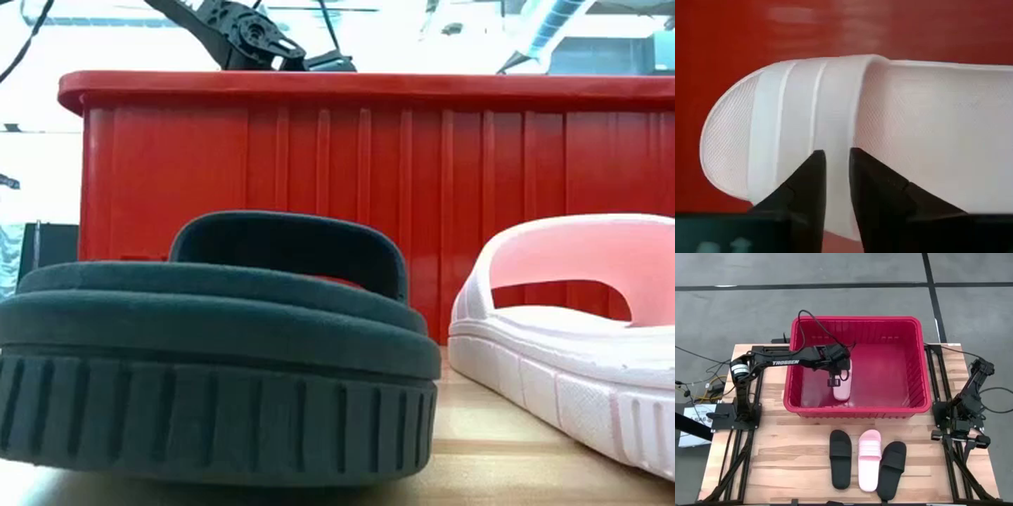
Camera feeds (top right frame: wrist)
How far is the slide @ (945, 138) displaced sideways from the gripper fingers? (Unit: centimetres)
right by 6.4 centimetres
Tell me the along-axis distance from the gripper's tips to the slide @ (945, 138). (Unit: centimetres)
4.1 centimetres
